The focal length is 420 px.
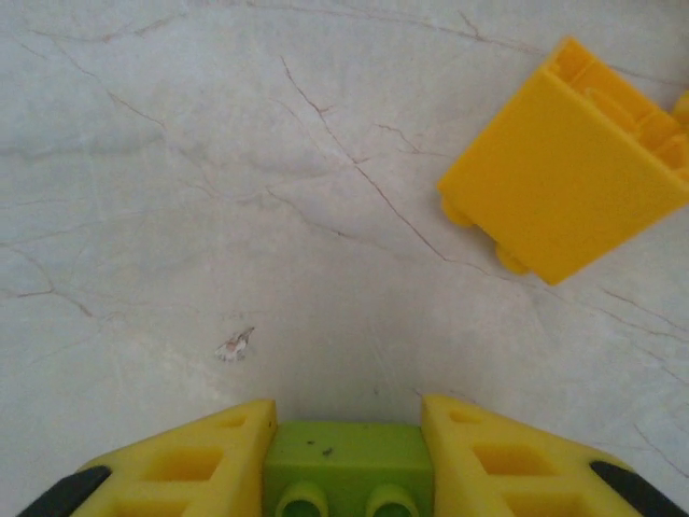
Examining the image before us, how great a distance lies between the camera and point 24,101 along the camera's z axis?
10.4 centimetres

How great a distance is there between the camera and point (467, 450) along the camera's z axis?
0.218 ft

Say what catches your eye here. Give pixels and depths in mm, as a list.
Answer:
- lime green lego (345,470): 76 mm

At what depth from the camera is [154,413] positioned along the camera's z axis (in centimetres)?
10.4

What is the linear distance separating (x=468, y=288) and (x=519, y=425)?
33mm

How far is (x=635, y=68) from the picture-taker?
93mm

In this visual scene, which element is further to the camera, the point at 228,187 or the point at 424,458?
the point at 228,187

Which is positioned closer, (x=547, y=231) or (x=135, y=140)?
(x=547, y=231)

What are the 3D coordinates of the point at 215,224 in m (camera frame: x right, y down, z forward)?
(-0.030, -0.008, 0.102)

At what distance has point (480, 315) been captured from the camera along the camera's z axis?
0.319ft

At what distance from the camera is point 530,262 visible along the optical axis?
0.264 ft

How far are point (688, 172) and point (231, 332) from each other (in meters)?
0.094

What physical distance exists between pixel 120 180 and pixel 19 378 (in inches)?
2.25

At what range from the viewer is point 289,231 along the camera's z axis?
10.0 centimetres

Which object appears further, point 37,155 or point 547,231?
point 37,155

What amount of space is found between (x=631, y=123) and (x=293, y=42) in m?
0.073

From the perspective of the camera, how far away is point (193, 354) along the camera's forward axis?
0.103 meters

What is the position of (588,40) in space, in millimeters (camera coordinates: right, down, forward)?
(55, -49, 93)
